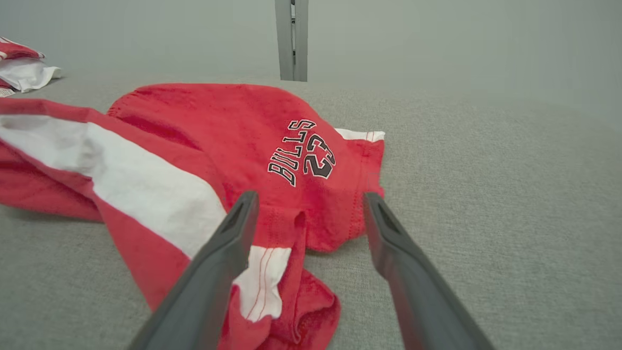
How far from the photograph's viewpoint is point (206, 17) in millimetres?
645

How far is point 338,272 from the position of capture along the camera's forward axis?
0.166m

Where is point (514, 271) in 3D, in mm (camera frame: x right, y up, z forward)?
(132, -63, 169)

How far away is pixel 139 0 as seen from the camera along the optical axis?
0.636m

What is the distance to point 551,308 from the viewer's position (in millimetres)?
152

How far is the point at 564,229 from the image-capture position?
0.643 ft

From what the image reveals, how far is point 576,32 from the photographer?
22.13 inches

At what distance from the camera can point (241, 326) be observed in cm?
11.9

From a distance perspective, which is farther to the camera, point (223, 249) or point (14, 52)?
point (14, 52)

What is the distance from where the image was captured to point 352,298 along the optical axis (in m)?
0.155

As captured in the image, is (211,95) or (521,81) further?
(521,81)

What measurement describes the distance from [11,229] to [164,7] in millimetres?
669

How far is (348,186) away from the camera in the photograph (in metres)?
0.177

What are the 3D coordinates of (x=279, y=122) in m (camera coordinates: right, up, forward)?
(-0.028, 0.046, 0.233)

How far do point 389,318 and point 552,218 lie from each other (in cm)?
16.1

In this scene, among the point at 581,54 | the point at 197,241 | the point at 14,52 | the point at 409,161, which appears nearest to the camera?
the point at 197,241

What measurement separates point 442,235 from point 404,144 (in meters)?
0.109

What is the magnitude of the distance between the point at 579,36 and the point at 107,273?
2.987ft

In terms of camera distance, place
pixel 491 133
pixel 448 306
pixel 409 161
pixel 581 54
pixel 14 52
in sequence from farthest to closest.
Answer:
pixel 581 54
pixel 14 52
pixel 491 133
pixel 409 161
pixel 448 306

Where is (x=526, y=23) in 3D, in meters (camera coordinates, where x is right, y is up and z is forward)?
(0.469, 0.330, 0.568)

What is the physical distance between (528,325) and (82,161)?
289mm

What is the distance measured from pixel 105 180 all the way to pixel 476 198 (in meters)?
0.262
